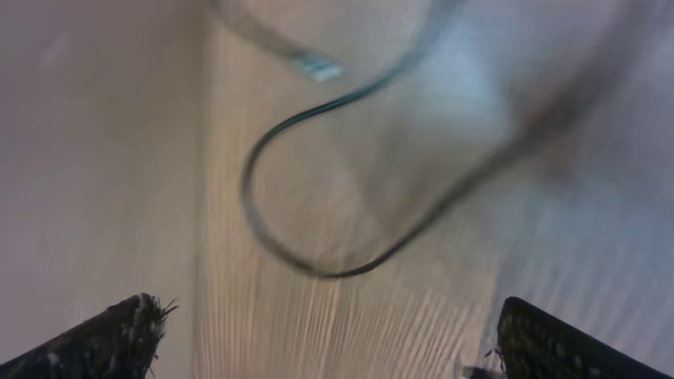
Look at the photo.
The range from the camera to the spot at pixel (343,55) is 0.23 meters.
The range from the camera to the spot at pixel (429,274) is 0.24 meters.
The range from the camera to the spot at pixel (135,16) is 0.22 meters.
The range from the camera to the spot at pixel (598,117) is 0.18 meters.
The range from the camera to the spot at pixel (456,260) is 0.23 meters.
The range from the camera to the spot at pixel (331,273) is 0.28 meters.
